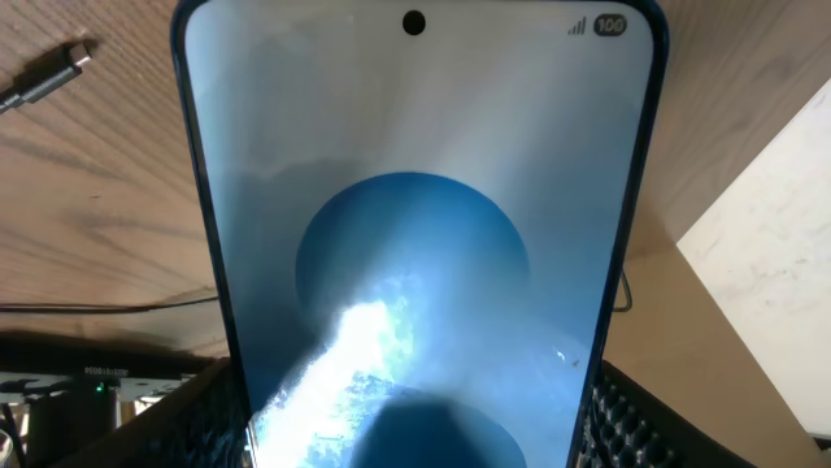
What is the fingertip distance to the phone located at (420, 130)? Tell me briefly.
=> I'd put it at 0.057 meters.
